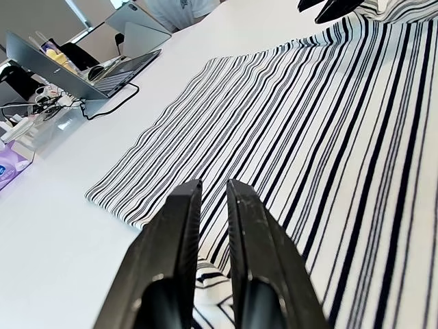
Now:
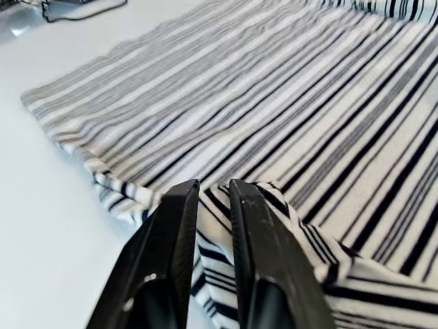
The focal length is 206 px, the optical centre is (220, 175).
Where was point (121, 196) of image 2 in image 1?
hidden
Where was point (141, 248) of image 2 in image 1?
on the gripper
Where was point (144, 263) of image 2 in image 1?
on the gripper
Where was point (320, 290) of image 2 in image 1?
on the gripper
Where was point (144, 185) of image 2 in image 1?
hidden
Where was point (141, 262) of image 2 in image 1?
on the gripper
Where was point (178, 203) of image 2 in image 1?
on the gripper
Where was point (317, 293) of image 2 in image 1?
on the gripper
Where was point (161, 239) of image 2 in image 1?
on the gripper
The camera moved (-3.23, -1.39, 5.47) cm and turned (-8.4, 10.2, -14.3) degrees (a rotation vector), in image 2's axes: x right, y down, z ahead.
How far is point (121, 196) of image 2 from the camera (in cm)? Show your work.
Same point in image 1: hidden, so can't triangulate
Depth ≈ 13.1 cm
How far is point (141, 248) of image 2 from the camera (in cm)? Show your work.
Same point in image 1: it moves with the camera, so can't triangulate
Depth ≈ 6.0 cm
